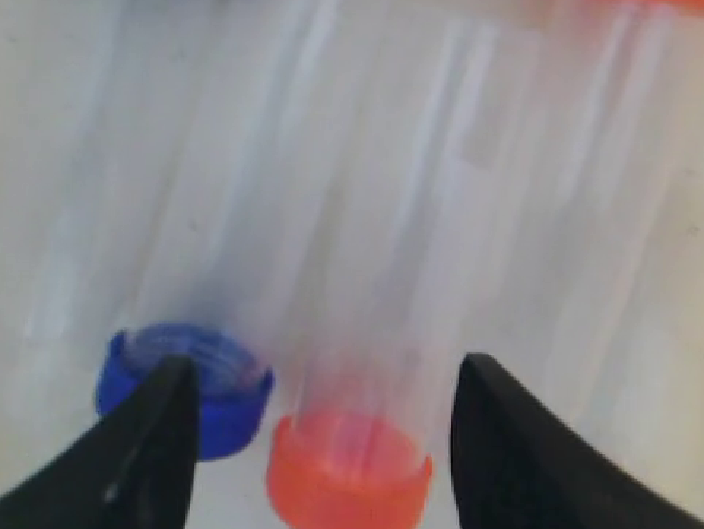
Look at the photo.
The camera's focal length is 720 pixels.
the point at x=275, y=110 depth value	154 mm
the orange-capped tube at x=346, y=480 distance from lens	151 mm
the point at x=674, y=491 or the point at x=615, y=50 farther away	the point at x=674, y=491
the point at x=333, y=116 depth estimate	154 mm
measured distance the blue-capped tube at x=213, y=401 to the point at x=478, y=127	79 mm
sensor-to-point at x=170, y=2 distance	147 mm
